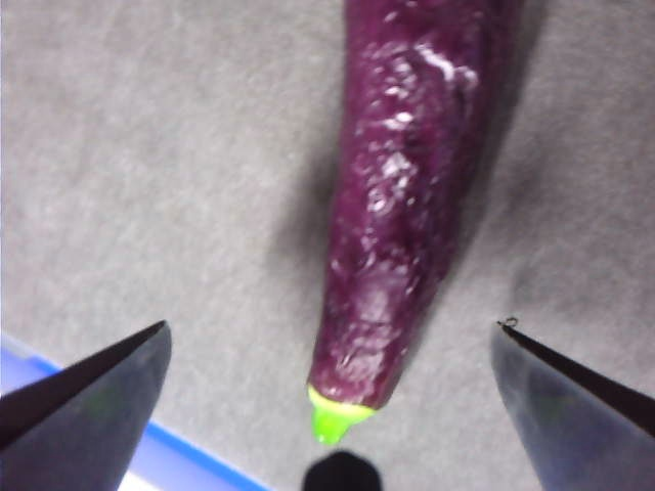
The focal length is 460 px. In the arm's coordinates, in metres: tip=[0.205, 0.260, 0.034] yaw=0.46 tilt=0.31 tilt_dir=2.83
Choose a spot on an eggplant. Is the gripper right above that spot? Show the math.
Eggplant: at (426, 60)
Spot straight below the gripper: (335, 333)
Error right in the image ≈ 0.022 m
Error up in the image ≈ 0.072 m
Image right, in the arm's axes = (cos(yaw), sin(yaw)) = (cos(0.46), sin(0.46)) = (0.896, 0.444)
Image up, in the arm's axes = (-sin(yaw), cos(yaw)) = (-0.444, 0.896)
Move = error right · image right + error up · image up = 0.022 · (0.896, 0.444) + 0.072 · (-0.444, 0.896) = (-0.012, 0.074) m
Target = tip + move = (0.205, 0.260) + (-0.012, 0.074) = (0.193, 0.334) m
Length of the move = √((-0.012)² + 0.074²) = 0.075 m
Lined up (within 0.02 m)? 0.075 ≥ 0.02, so no
